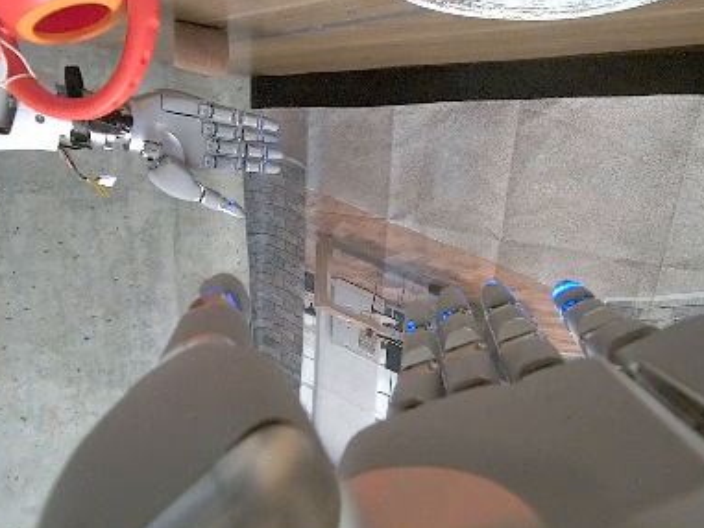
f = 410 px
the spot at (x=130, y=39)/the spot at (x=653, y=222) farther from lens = The spot at (x=653, y=222).
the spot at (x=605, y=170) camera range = 22 inches.
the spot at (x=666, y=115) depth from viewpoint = 20 inches.
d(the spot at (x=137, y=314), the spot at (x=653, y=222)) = 43 inches.
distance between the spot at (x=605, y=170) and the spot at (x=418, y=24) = 12 inches.
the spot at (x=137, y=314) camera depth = 41 inches.
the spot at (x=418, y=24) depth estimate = 21 inches.
